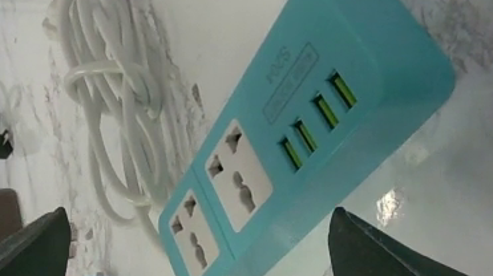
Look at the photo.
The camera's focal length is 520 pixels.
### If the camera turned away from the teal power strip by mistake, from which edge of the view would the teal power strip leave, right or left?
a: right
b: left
a

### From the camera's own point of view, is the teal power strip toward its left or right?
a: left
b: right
b

